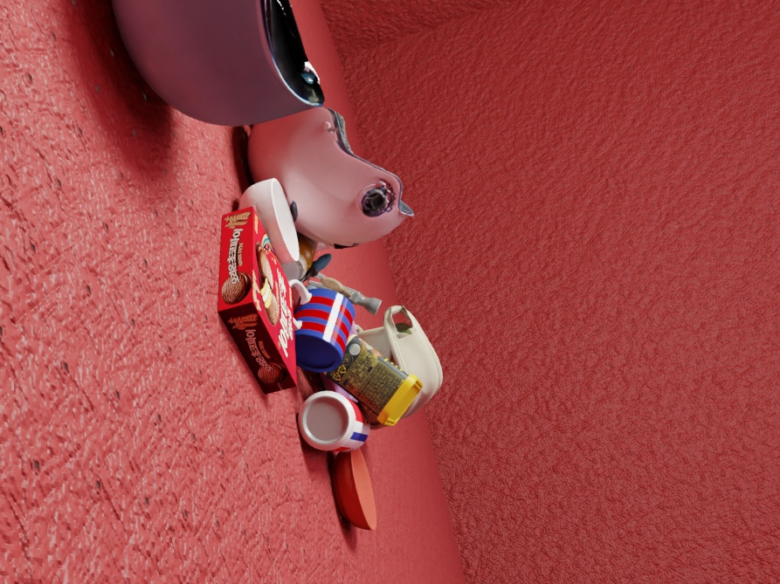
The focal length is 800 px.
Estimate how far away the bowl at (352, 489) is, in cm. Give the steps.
Edge pixels: (346, 451), (359, 528)
True size across the view ~ 10.6 cm
Size in the image = sqrt((359 - 346)**2 + (528 - 451)**2) = 78 px
Distance = focal length * true size / size in the image = 800 * 10.6 / 78 = 108.7 cm
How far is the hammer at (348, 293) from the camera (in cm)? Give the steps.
Edge pixels: (311, 279), (379, 307)
True size across the view ~ 10.9 cm
Size in the image = sqrt((379 - 311)**2 + (307 - 279)**2) = 74 px
Distance = focal length * true size / size in the image = 800 * 10.9 / 74 = 117.8 cm
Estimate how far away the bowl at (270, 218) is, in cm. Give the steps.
Edge pixels: (246, 188), (299, 259)
True size across the view ~ 10.6 cm
Size in the image = sqrt((299 - 246)**2 + (259 - 188)**2) = 89 px
Distance = focal length * true size / size in the image = 800 * 10.6 / 89 = 95.3 cm
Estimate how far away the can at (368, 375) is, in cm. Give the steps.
Edge pixels: (345, 349), (416, 397)
True size across the view ~ 11.3 cm
Size in the image = sqrt((416 - 345)**2 + (397 - 349)**2) = 86 px
Distance = focal length * true size / size in the image = 800 * 11.3 / 86 = 105.1 cm
